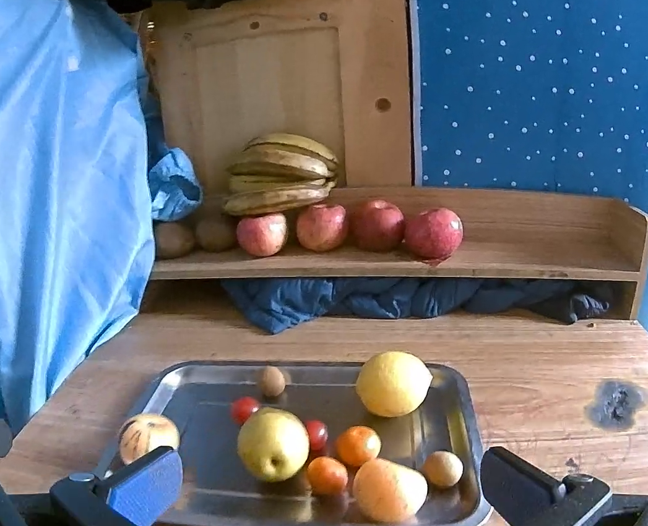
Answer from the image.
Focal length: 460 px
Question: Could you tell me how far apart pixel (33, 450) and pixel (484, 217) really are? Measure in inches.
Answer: 23.6 in

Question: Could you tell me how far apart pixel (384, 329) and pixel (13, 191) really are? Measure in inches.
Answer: 17.6 in

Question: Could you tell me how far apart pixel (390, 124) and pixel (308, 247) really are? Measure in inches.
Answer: 7.5 in

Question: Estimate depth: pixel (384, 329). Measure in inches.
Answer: 21.0 in

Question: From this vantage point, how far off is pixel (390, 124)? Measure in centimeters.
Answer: 57.9 cm

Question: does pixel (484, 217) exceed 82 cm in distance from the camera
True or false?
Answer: false

